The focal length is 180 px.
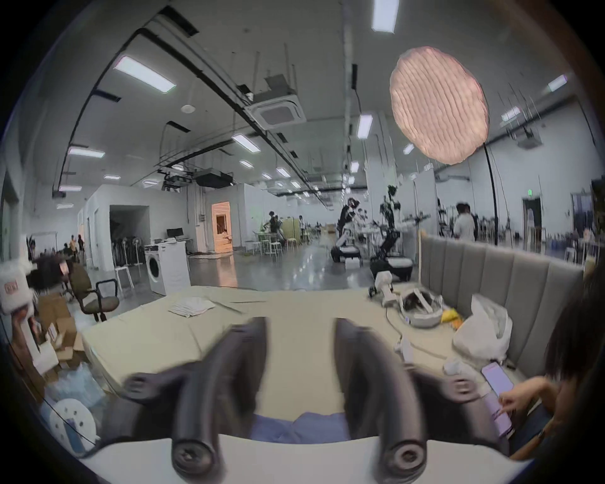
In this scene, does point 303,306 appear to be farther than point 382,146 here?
No

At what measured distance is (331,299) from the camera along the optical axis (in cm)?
109.7

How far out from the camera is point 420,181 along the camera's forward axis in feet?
9.066

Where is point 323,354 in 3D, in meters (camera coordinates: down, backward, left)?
(0.412, -0.576, -0.078)

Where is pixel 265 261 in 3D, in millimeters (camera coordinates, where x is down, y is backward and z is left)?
(563, -5207, 1108)

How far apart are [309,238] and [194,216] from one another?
542.0cm

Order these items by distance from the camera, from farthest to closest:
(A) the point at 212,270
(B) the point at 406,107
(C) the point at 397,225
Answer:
(A) the point at 212,270 > (C) the point at 397,225 > (B) the point at 406,107

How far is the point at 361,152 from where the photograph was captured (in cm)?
706.9

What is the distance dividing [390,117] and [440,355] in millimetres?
8106

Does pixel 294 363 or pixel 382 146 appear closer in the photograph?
pixel 294 363

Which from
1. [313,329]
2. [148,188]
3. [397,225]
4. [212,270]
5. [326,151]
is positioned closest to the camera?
[313,329]

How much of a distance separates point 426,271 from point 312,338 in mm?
883

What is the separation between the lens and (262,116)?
3059 mm

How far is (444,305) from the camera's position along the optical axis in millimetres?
703

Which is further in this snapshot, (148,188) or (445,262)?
(148,188)

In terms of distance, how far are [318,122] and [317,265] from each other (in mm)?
5745

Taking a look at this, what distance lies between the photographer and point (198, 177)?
620.8 centimetres

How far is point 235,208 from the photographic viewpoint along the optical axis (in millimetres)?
7665

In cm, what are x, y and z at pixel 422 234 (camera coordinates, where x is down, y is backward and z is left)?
(-5.3, -107.8, -84.5)

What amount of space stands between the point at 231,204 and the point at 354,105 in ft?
21.542

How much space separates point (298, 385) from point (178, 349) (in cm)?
52.4

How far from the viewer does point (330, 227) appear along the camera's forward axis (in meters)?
8.089

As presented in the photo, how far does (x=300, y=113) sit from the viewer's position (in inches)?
121.35
